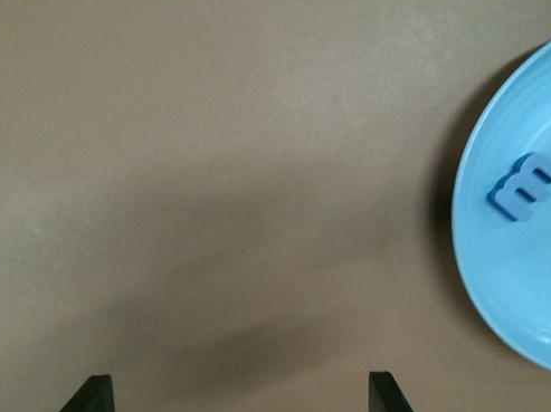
**What's the approach-axis offset to the sky blue plate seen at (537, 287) from the fingertips, in centimeters? Leave out the unit.**
8.4

**Report the horizontal and vertical correction that brings the gripper in line with the sky blue plate. Measure in centimeters. Leave out the unit. Count right and up as positive.**
(+16.6, +1.2)

